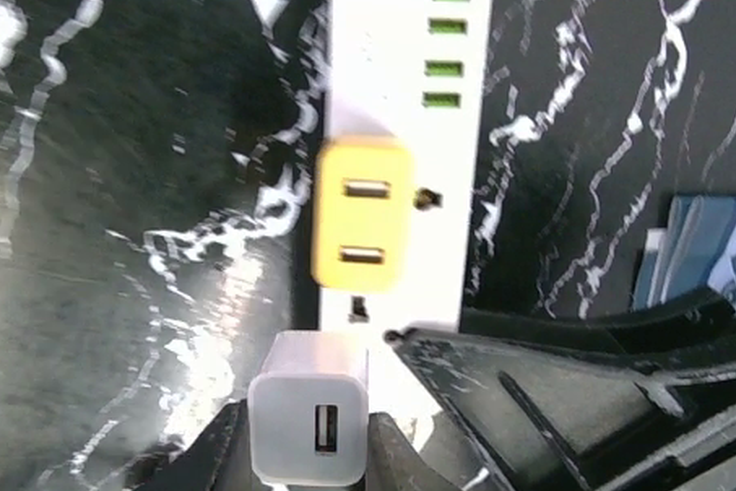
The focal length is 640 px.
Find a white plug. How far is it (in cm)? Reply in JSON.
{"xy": [311, 428], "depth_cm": 13.7}
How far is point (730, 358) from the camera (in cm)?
19.4
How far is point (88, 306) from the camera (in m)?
0.230
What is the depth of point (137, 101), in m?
0.213
